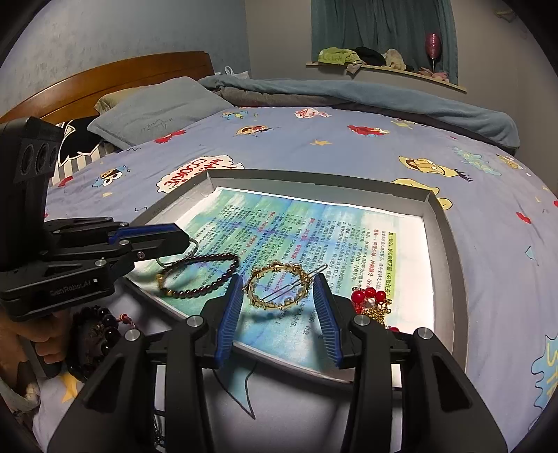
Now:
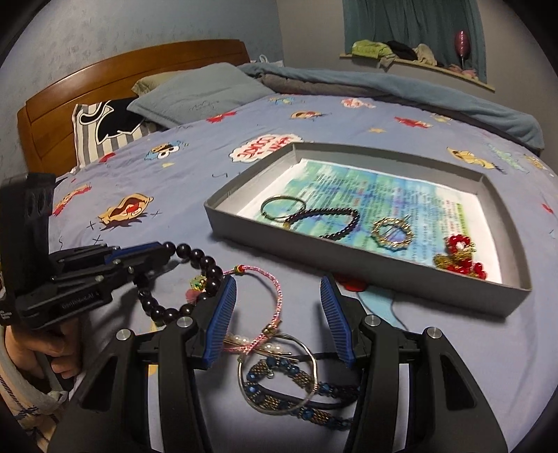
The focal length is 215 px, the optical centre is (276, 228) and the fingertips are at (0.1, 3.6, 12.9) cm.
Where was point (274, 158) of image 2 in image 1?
[184, 190]
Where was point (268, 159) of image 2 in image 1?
[177, 192]
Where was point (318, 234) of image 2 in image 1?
[194, 286]
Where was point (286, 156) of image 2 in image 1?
[200, 185]
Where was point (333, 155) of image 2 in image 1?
[246, 182]
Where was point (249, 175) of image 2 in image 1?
[153, 212]
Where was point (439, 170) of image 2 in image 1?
[372, 191]
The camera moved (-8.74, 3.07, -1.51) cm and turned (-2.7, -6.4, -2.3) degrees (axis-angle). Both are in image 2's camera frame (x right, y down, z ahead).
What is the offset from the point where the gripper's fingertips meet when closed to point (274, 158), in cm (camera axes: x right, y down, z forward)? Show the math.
Match in image 1: (184, 190)
Lens distortion: too large to triangulate
Depth by eye: about 28.5 cm
Right of the camera: about -0.3 cm
Down from the camera: about -9.7 cm
Offset = (right, down, depth) - fingertips = (-0.3, -9.7, 28.5) - (0.1, 3.6, 12.9) = (-0.4, -13.3, 15.6) cm
If I closed now, would that point be between the fingertips? no
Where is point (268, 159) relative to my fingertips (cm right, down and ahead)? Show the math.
Match in image 1: (177, 192)
Lens distortion: too large to triangulate
Depth by eye: about 27.8 cm
Right of the camera: about -1.0 cm
Down from the camera: about -9.3 cm
Offset = (right, down, depth) - fingertips = (-1.0, -9.3, 27.8) - (0.1, 3.6, 12.9) = (-1.1, -12.9, 14.9) cm
If I closed now, would that point be between the fingertips? no
